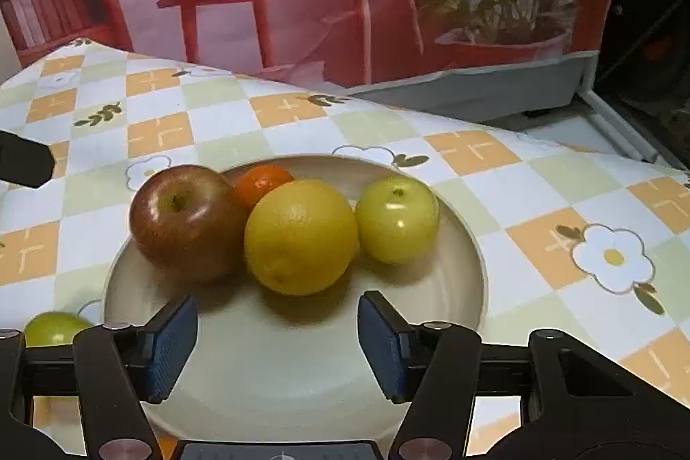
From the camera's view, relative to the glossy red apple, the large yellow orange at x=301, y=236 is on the right.
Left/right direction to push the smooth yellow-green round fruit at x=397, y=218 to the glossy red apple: left.
